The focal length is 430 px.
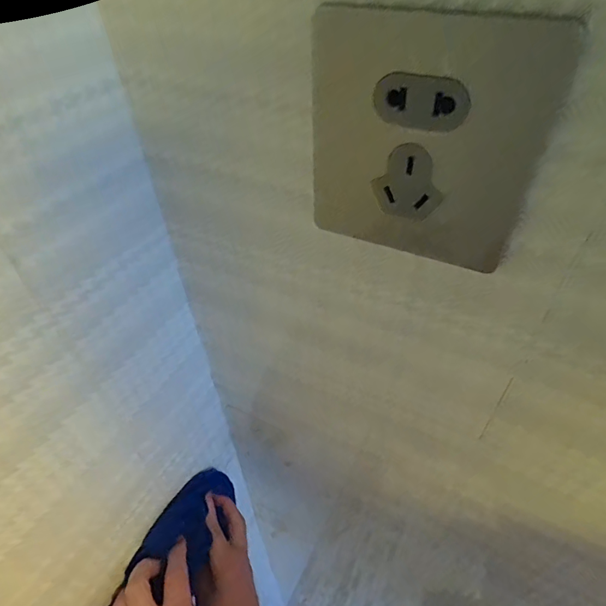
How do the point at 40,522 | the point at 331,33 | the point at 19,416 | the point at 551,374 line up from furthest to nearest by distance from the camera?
the point at 40,522 → the point at 19,416 → the point at 551,374 → the point at 331,33

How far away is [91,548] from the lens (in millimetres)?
314

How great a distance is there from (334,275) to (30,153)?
15.2 cm

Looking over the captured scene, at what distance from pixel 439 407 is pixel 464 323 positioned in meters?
0.075

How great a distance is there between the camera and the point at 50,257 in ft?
0.707

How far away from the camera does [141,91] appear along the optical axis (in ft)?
0.715

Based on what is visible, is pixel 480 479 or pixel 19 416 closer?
pixel 19 416

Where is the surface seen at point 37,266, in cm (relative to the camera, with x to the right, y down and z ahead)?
(-13.0, -1.8, 21.2)

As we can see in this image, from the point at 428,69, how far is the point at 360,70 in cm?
2.6

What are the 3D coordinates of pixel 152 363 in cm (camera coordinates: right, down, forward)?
(-10.9, 4.4, 31.1)

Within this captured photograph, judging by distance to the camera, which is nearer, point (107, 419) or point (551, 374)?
point (551, 374)

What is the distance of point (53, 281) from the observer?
0.221 meters

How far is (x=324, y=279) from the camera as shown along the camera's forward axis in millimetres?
239

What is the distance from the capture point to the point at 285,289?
0.264 m

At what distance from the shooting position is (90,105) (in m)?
0.211

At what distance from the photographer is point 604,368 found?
0.615 feet

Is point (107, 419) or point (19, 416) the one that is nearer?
point (19, 416)

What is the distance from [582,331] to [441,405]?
0.098 meters

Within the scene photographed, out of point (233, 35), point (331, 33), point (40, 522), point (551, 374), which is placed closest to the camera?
point (331, 33)

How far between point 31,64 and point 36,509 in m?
0.240

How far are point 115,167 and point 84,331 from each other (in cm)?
9.4

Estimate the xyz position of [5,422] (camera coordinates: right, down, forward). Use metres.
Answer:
(-0.153, 0.062, 0.220)

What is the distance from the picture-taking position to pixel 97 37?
0.204m
